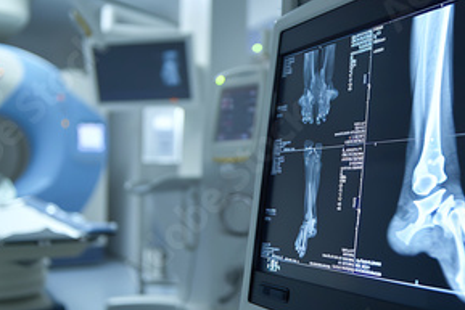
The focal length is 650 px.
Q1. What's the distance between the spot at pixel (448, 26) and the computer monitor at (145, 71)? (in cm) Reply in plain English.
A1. The vector from the spot at pixel (448, 26) to the computer monitor at (145, 71) has a length of 195.4 centimetres.

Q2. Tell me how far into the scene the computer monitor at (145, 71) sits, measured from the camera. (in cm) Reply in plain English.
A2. Along the camera's viewing axis, the computer monitor at (145, 71) is 284.2 centimetres out.

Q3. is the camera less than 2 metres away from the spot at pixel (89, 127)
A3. Nope

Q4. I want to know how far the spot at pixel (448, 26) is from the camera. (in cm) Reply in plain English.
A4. The camera sees the spot at pixel (448, 26) at a depth of 104.4 centimetres.

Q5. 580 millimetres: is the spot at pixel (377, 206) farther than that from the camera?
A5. Yep

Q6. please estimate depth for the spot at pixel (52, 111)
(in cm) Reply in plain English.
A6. Looking through the camera, the spot at pixel (52, 111) is about 372.5 centimetres away.

